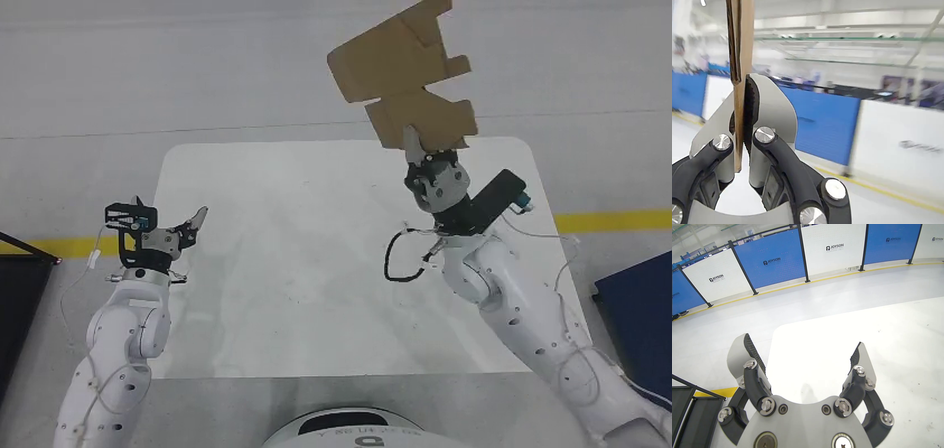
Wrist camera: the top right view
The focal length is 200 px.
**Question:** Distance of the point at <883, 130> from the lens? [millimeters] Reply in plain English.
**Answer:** The point at <883, 130> has a depth from the camera of 2971 millimeters.

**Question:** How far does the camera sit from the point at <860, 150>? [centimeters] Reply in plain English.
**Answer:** The distance between the lens and the point at <860, 150> is 307.9 centimeters.

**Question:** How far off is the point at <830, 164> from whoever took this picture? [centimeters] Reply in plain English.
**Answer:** The estimated depth of the point at <830, 164> from the camera is 319.4 centimeters.

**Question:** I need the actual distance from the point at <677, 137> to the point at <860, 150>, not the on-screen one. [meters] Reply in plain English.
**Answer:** The Euclidean distance from the point at <677, 137> to the point at <860, 150> measures 2.673 meters.

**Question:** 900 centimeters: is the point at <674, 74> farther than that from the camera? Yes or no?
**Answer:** No

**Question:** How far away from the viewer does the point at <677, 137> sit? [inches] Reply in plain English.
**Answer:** The estimated depth of the point at <677, 137> from the camera is 101.2 inches.

